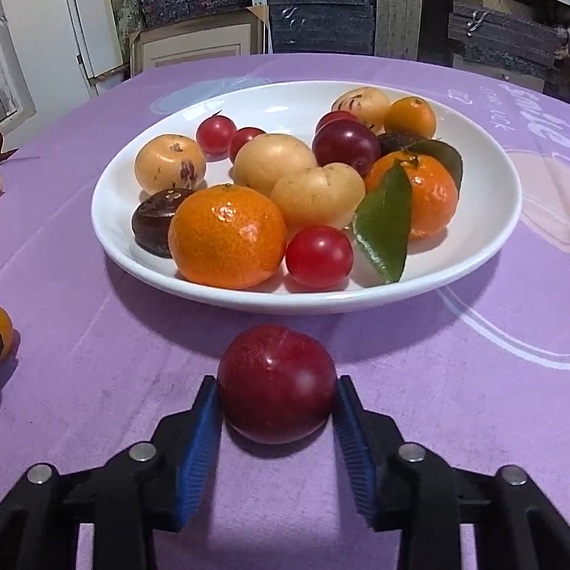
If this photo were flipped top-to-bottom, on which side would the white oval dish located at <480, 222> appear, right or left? right
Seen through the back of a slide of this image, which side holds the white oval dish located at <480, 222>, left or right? left
